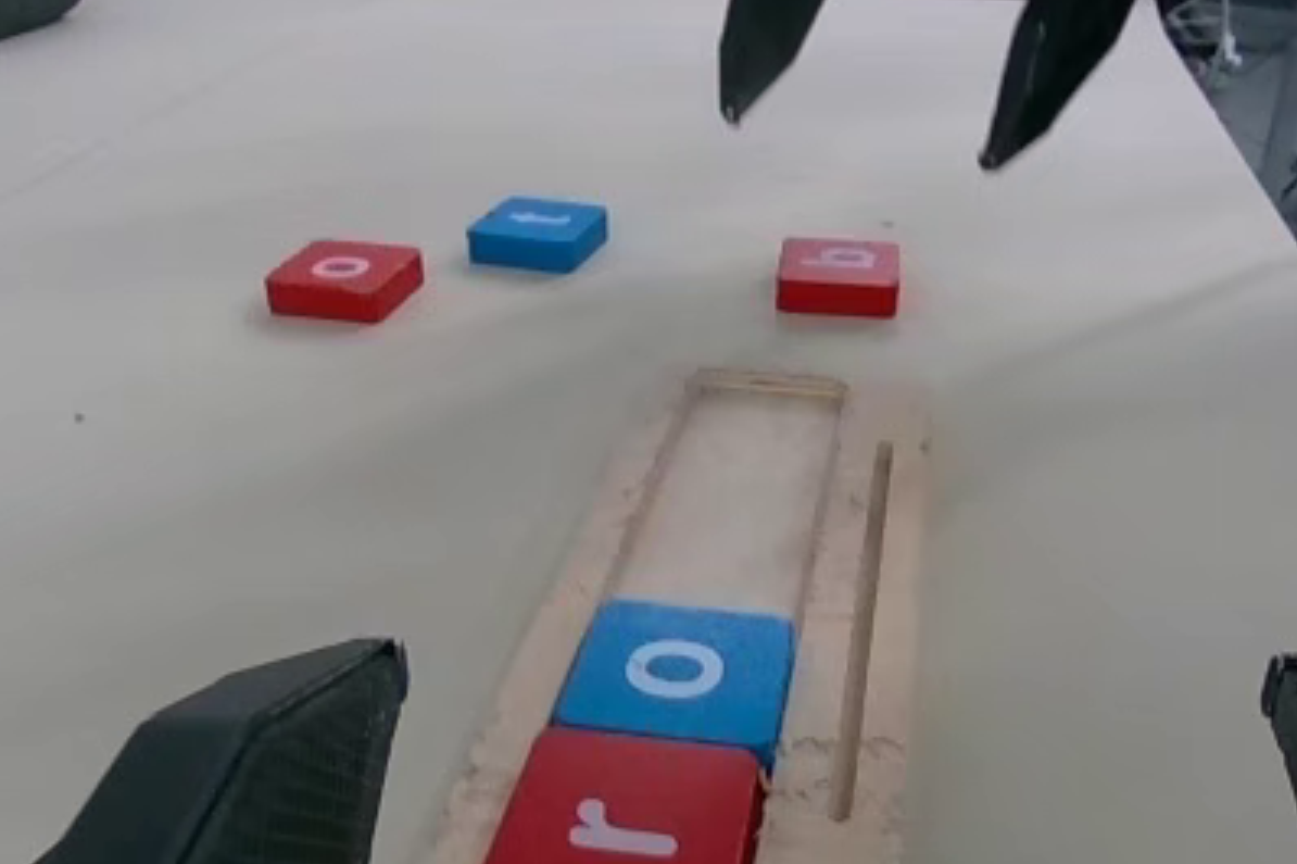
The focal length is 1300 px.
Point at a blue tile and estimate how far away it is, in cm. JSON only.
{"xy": [689, 673], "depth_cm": 20.3}
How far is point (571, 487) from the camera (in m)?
0.26
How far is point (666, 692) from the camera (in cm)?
19.9
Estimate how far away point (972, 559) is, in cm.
24.5
